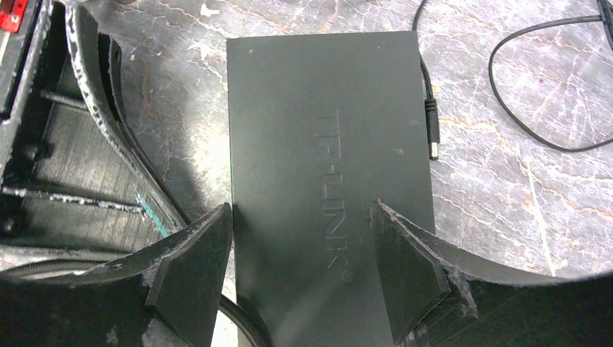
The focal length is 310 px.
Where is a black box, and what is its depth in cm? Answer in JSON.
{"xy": [328, 144], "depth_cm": 15.6}
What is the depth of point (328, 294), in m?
0.149
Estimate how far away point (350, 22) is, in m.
0.188
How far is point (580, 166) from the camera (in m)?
0.184
